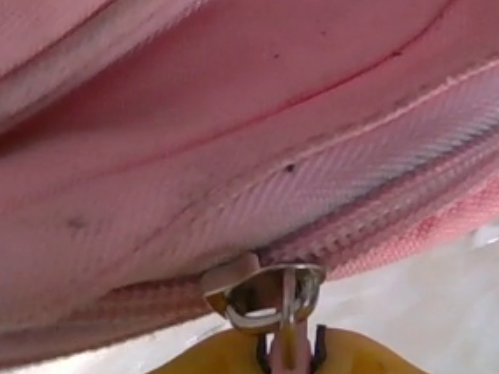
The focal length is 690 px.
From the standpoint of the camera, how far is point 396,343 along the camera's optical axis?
18.7cm

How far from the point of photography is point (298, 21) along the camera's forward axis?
5.27 inches

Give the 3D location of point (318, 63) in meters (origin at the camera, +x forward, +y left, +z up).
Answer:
(0.132, -0.014, 0.024)

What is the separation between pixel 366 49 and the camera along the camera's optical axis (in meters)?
0.13

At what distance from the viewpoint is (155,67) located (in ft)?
0.43

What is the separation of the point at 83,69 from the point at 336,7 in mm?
50

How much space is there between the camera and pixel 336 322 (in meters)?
0.18

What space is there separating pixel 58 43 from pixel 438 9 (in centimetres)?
7.4

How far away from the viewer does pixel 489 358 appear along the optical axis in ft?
0.65

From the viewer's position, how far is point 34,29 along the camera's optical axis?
0.12 meters

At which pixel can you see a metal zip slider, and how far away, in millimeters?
(262,294), 94 millimeters

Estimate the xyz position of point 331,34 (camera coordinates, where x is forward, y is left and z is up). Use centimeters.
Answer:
(13.4, -1.6, 3.0)

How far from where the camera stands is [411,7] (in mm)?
136
